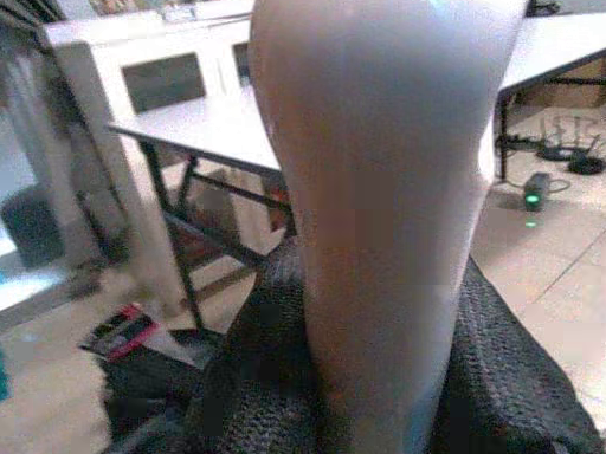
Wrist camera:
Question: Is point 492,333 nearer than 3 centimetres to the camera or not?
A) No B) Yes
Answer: A)

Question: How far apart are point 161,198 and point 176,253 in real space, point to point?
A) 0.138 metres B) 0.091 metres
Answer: A)

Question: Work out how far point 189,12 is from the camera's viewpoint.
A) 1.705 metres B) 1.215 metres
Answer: B)

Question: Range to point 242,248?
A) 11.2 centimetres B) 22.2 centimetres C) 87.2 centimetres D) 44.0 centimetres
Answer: C)

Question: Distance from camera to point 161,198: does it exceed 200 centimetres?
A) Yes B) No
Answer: B)

